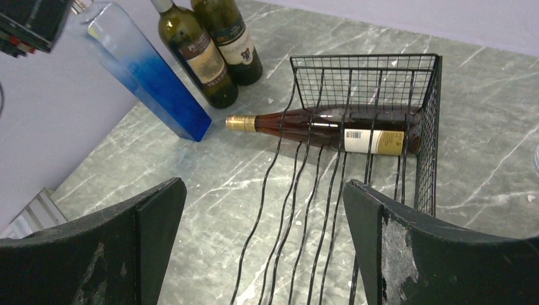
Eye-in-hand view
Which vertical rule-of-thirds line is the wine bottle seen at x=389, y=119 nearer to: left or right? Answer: Right
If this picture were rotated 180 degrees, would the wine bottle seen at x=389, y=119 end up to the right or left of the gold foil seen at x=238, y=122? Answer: Left
